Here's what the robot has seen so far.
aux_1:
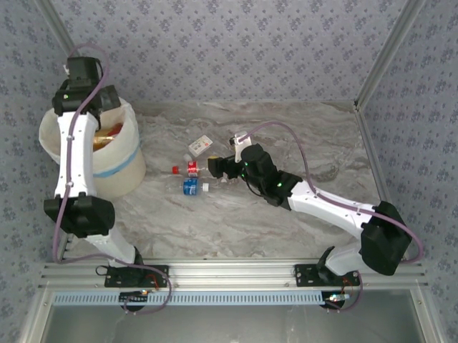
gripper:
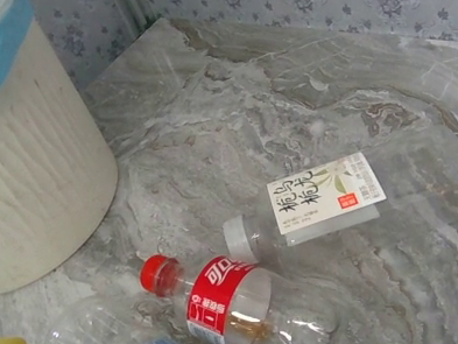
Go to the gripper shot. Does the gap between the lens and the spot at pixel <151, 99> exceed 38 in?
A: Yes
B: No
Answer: B: No
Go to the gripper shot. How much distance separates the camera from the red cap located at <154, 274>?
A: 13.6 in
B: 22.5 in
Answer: A: 13.6 in
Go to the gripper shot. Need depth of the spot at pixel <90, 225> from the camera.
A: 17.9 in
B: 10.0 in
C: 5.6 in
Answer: A: 17.9 in
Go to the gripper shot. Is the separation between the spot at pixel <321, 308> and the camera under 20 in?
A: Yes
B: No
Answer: A: Yes
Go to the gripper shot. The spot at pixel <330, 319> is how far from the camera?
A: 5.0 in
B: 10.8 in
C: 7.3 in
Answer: B: 10.8 in
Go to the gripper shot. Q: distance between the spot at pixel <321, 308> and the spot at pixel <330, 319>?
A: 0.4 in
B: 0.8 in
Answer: A: 0.4 in
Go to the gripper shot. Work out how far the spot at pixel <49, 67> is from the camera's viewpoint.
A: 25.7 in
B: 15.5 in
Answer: B: 15.5 in
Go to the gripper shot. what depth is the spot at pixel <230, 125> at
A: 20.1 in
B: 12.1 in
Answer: A: 20.1 in
